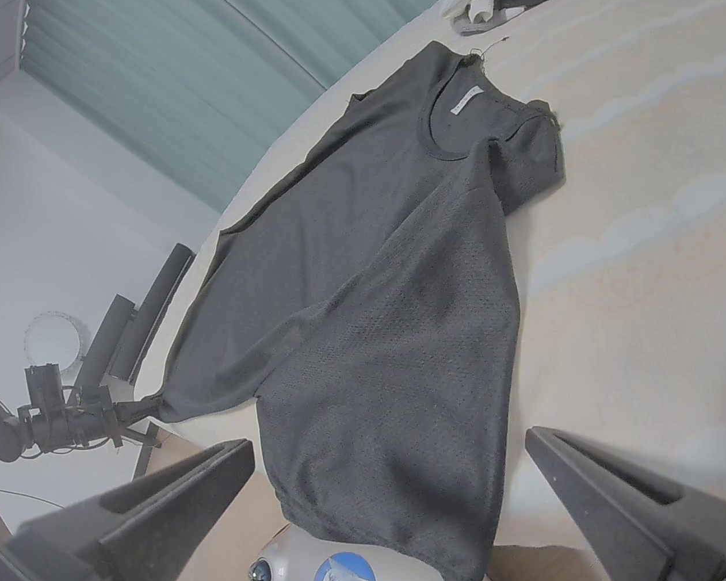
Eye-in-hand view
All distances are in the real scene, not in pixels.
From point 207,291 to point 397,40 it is 877 mm.
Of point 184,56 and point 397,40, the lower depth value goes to point 397,40.
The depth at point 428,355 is 120 mm.
